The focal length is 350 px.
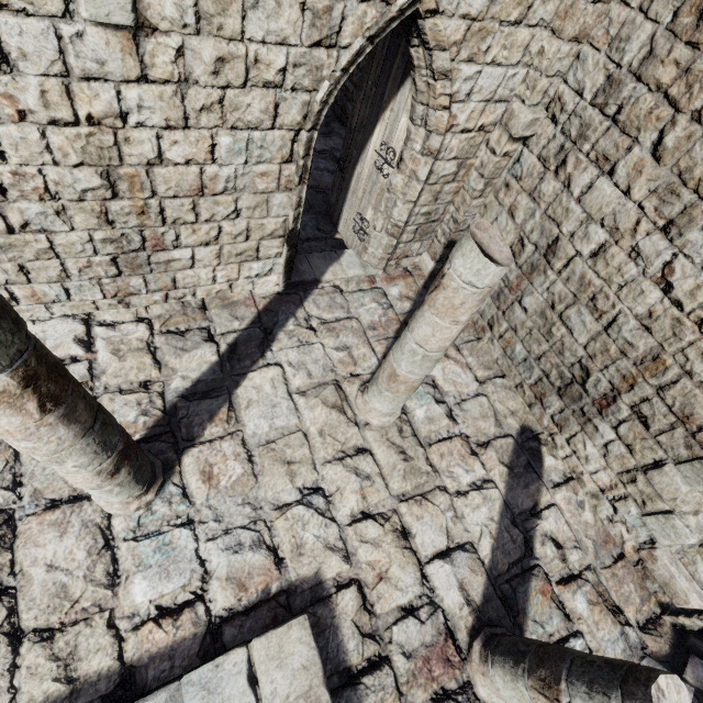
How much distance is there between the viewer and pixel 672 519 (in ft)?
15.0

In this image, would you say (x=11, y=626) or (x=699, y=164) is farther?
(x=699, y=164)

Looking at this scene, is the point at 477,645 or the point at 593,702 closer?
the point at 593,702

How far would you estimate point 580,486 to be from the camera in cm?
574

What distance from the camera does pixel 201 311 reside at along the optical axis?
5934mm

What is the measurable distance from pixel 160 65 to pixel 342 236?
15.1ft

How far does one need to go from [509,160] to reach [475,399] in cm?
396

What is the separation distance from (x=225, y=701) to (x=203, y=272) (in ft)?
17.2

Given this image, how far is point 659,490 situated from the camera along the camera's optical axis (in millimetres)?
4617

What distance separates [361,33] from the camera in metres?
3.78

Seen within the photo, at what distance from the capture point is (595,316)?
16.1ft

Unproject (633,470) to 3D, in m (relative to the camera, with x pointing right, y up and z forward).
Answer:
(3.96, -1.68, 4.94)

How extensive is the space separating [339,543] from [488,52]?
6.46m

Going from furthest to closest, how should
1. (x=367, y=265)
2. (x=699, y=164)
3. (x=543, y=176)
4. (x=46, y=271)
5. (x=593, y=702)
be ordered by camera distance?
(x=367, y=265), (x=543, y=176), (x=46, y=271), (x=699, y=164), (x=593, y=702)

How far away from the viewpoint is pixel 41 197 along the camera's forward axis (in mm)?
3877

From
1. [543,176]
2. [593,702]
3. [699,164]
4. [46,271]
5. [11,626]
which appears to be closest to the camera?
[593,702]

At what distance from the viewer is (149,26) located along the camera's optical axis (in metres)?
3.13

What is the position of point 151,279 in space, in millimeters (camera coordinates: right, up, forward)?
(-3057, 1097, 5359)

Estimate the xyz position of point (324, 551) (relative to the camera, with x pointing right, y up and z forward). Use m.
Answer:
(-0.33, -2.48, 4.35)

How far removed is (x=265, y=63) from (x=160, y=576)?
18.4 feet

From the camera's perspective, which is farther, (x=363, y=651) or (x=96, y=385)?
(x=96, y=385)

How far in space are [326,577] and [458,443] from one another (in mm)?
2753

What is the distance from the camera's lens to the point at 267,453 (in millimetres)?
4867
